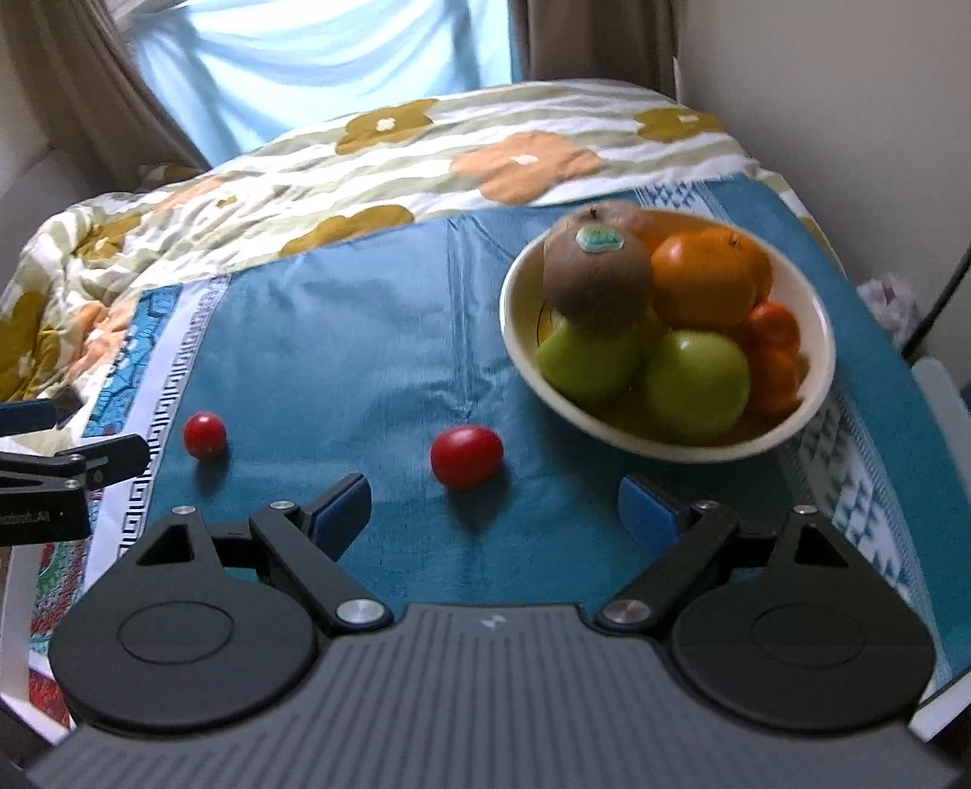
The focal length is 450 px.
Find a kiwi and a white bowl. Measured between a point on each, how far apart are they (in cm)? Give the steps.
Kiwi: pixel (595, 277), depth: about 17.7 cm
White bowl: pixel (814, 401), depth: about 18.6 cm
Difference across the image: about 13.2 cm
Depth difference = 18.6 - 17.7 = 0.9 cm
Straight-line distance = sqrt(difference across the image^2 + depth difference^2) = sqrt(13.2^2 + 0.9^2) = 13.2 cm
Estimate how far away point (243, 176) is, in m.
1.00
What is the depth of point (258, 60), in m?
1.12
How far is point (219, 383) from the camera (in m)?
0.30
